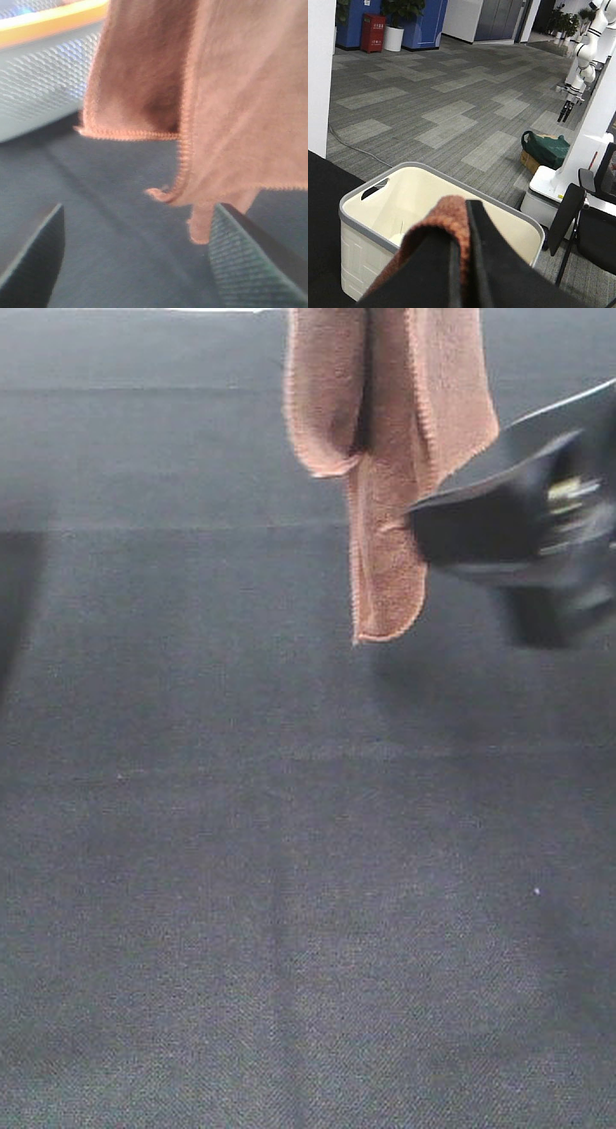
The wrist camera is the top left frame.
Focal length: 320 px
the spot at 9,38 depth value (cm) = 36.2
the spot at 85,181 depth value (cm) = 46.4
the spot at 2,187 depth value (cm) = 43.7
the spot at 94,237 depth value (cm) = 40.9
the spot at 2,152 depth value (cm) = 47.9
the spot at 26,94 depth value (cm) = 45.1
